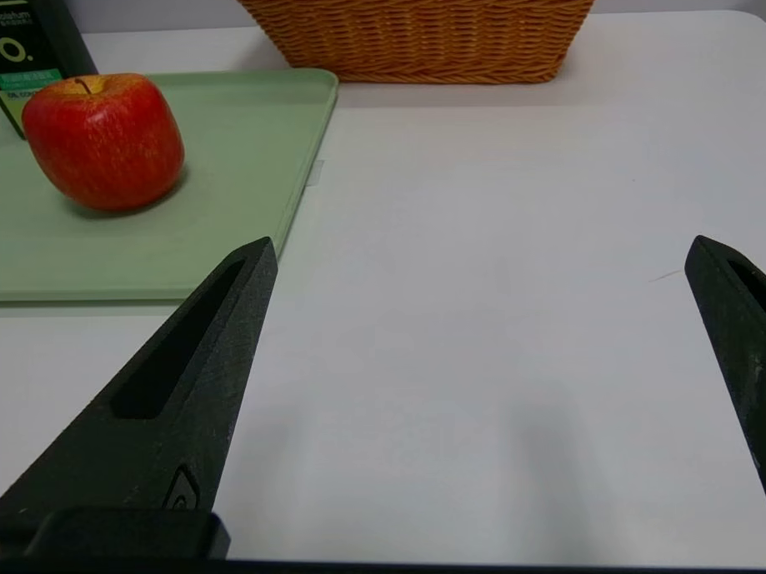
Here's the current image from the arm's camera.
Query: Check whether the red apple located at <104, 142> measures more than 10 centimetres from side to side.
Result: no
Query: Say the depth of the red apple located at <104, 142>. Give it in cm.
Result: 28.4 centimetres
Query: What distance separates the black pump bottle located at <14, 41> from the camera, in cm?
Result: 35.2 centimetres
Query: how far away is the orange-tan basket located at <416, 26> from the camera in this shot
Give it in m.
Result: 0.403 metres
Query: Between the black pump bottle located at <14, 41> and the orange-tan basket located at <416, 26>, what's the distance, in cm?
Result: 27.0 centimetres
